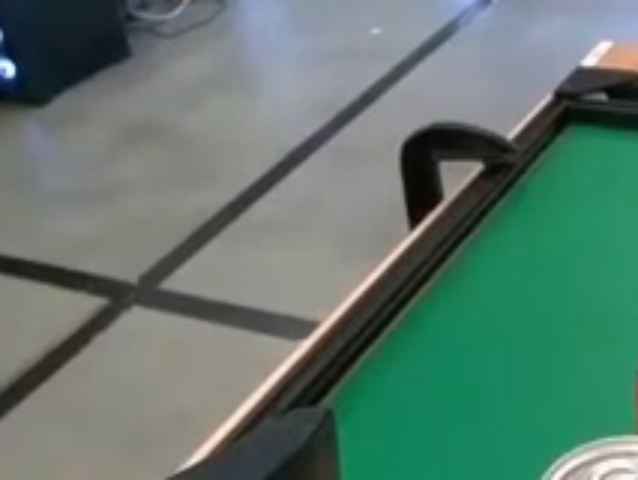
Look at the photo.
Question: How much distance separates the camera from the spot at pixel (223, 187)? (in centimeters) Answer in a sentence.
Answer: In camera coordinates, the spot at pixel (223, 187) has a depth of 295.6 cm.

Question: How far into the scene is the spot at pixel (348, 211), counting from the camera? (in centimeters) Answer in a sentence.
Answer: From the viewpoint of this photo, the spot at pixel (348, 211) is 267.1 cm away.

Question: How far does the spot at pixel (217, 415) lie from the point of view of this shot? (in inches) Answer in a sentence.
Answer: In this image, the depth of the spot at pixel (217, 415) is roughly 80.8 in.

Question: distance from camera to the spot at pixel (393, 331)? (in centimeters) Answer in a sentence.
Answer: The estimated depth of the spot at pixel (393, 331) from the camera is 65.1 cm.

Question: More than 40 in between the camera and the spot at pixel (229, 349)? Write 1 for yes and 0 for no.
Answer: 1

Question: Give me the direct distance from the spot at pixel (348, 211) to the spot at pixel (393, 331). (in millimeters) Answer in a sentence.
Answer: The straight-line distance between the spot at pixel (348, 211) and the spot at pixel (393, 331) is 2025 mm.

